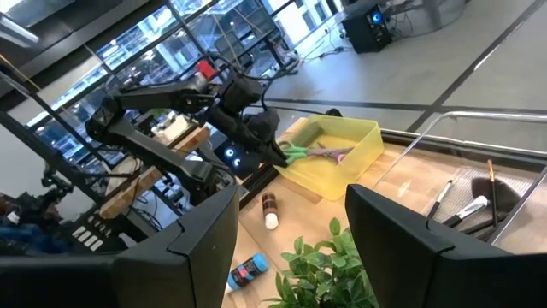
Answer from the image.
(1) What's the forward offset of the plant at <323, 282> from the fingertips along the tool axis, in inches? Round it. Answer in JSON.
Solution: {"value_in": 5}
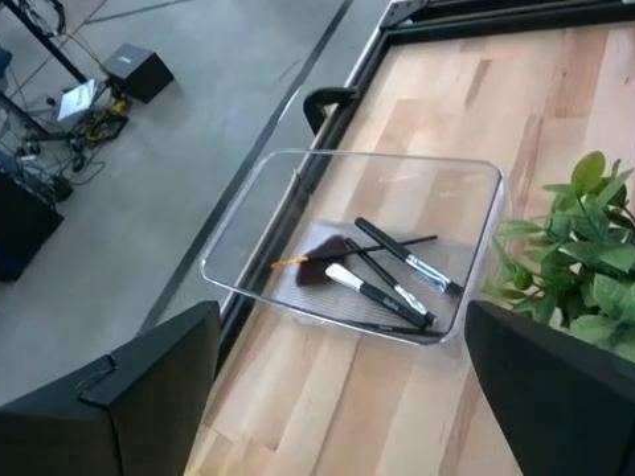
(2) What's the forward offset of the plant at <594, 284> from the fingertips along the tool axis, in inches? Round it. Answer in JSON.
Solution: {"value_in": 4}
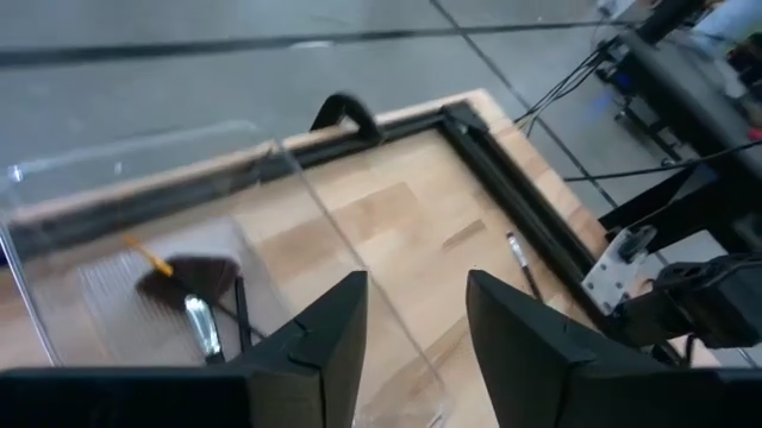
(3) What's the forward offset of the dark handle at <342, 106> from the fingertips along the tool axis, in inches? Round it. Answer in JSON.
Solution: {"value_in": 14}
